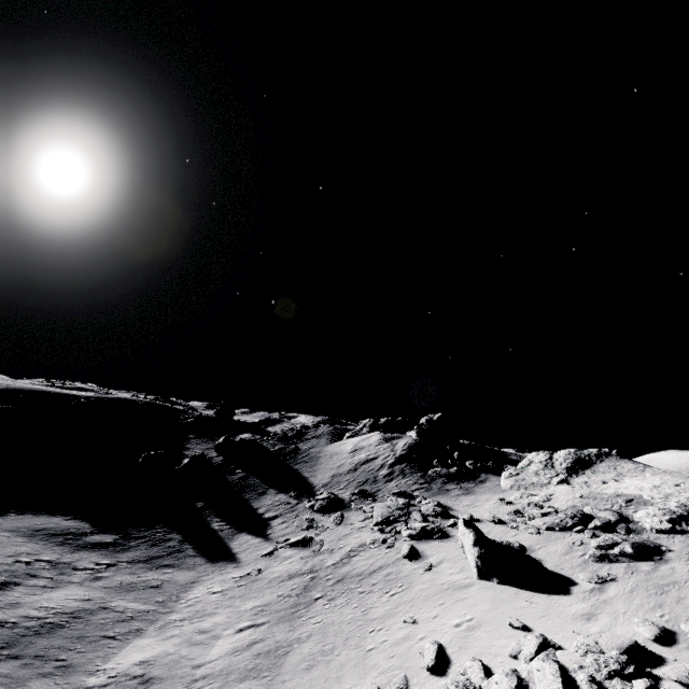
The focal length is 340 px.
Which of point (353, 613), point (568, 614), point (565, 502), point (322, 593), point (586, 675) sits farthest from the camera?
point (565, 502)

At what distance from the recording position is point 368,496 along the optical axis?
95.1 ft

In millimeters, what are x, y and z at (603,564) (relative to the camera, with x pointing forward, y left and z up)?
(14664, -11021, -9371)

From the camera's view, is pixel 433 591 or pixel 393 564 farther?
pixel 393 564

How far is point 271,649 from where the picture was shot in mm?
13961

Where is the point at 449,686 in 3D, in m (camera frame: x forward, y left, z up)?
(10.51, -3.20, -10.43)

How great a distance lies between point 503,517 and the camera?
70.8 feet

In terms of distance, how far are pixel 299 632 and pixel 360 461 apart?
68.7ft

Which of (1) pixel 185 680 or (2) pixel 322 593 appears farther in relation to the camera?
(2) pixel 322 593

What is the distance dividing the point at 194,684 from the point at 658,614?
16.3 metres

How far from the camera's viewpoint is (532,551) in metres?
17.1

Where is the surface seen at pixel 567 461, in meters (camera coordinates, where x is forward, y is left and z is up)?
(27.98, -18.15, -9.49)

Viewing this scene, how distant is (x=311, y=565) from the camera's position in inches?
813

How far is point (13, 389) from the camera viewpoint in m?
52.7

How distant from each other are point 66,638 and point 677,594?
924 inches

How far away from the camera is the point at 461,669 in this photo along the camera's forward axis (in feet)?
37.1

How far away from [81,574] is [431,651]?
19396 millimetres

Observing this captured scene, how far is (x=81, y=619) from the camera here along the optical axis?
613 inches

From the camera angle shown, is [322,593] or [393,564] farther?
[393,564]

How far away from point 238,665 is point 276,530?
502 inches

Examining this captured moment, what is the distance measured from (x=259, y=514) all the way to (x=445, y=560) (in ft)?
54.2

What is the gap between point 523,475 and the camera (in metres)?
27.9

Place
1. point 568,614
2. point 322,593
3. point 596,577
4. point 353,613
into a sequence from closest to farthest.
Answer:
point 568,614
point 596,577
point 353,613
point 322,593
